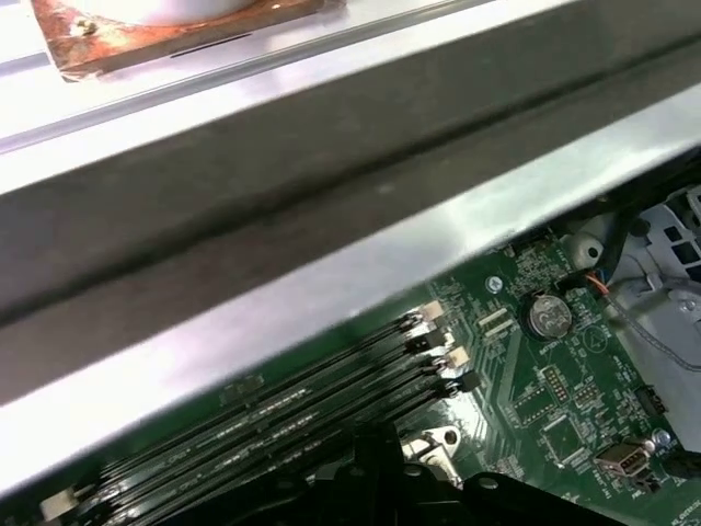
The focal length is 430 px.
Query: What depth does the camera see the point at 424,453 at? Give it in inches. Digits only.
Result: 6.8
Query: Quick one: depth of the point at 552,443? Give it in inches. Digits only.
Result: 7.3
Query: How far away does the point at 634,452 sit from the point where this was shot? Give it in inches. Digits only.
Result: 6.9
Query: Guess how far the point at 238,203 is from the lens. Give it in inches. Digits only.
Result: 1.3
